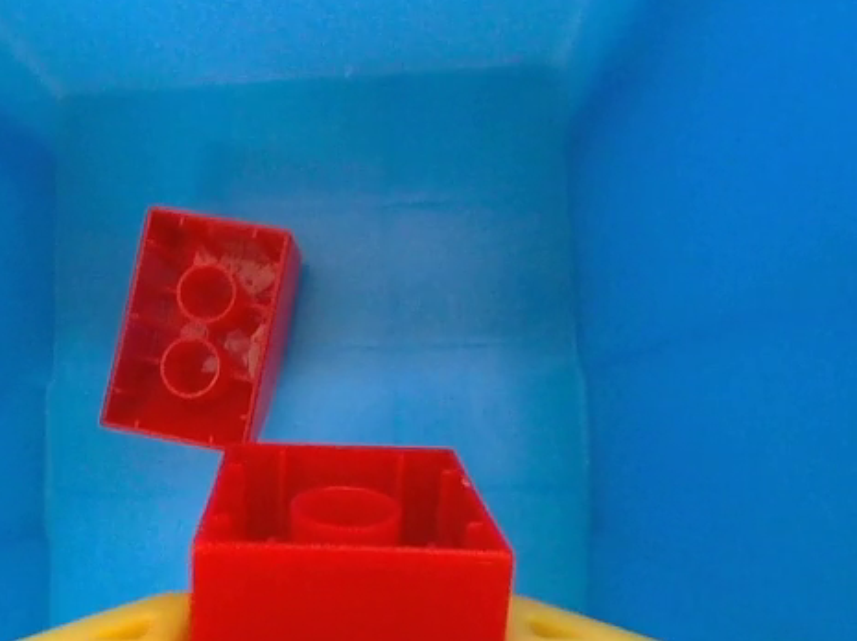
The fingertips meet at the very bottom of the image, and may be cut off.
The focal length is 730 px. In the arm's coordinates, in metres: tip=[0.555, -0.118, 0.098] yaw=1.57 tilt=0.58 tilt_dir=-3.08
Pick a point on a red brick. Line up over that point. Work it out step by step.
Red brick: pixel (351, 625)
Going straight down, the gripper lands at: (335, 627)
Gap right in the picture ≈ 0.003 m
Gap up in the picture ≈ 0.005 m
Picture right, in the arm's axes = (cos(yaw), sin(yaw)) = (cos(1.57), sin(1.57)) = (0.001, 1.000)
Picture up, in the arm's axes = (-sin(yaw), cos(yaw)) = (-1.000, 0.001)
Move = gap right * picture right + gap up * picture up = 0.003 * (0.001, 1.000) + 0.005 * (-1.000, 0.001) = (-0.005, 0.003) m
Goal = tip + move = (0.555, -0.118) + (-0.005, 0.003) = (0.550, -0.115) m
Distance to move = sqrt((-0.005)^2 + 0.003^2) = 0.006 m
Lined up already (within 0.02 m)? 0.006 < 0.02, so yes
